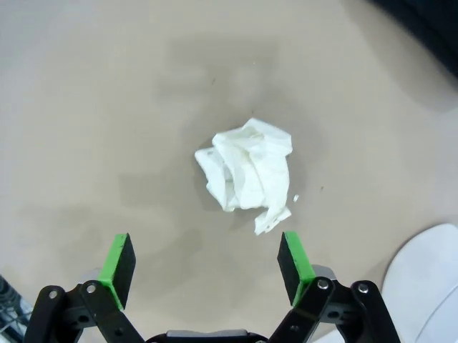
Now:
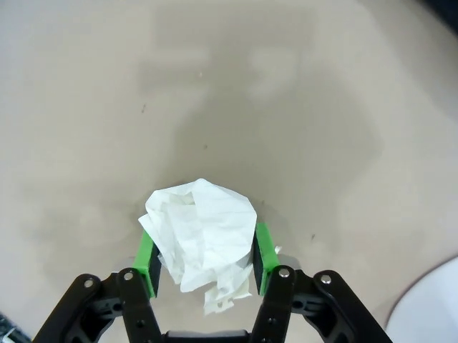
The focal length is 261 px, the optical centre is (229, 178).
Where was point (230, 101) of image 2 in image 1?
[272, 82]
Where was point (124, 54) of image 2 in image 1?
[203, 44]
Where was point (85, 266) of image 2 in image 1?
[135, 214]
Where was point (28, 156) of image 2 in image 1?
[105, 111]
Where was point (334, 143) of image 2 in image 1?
[336, 115]
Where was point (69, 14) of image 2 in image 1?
[161, 9]
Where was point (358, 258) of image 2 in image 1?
[356, 209]
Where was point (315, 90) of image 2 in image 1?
[324, 79]
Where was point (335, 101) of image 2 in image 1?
[336, 87]
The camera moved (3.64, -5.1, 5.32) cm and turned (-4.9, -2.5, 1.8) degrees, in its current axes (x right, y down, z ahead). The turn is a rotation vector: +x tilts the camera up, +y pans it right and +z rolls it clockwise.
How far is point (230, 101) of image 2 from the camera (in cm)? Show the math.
Same point in image 1: (272, 82)
Lens distortion: too large to triangulate
Depth ~ 12.2 cm
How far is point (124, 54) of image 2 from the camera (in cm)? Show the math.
Same point in image 1: (203, 44)
Lens distortion: too large to triangulate
Depth ~ 11.0 cm
